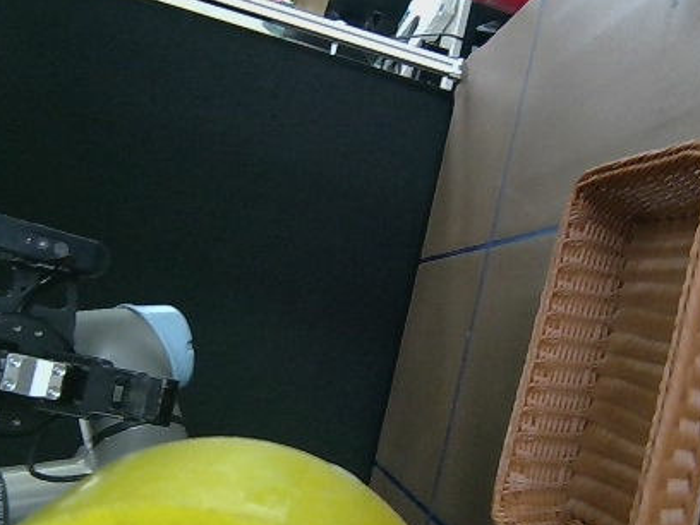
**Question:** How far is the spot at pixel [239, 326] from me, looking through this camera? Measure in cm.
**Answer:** 152.0 cm, roughly.

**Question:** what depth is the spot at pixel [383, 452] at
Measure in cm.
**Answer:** Estimated at 146.9 cm.

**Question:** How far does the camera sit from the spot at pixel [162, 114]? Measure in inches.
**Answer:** I'd say 60.3 in.

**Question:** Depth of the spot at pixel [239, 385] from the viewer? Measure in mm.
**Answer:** I'd say 1510 mm.

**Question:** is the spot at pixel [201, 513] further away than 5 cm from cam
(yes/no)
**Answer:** Yes

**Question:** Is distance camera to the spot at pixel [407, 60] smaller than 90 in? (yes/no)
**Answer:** Yes

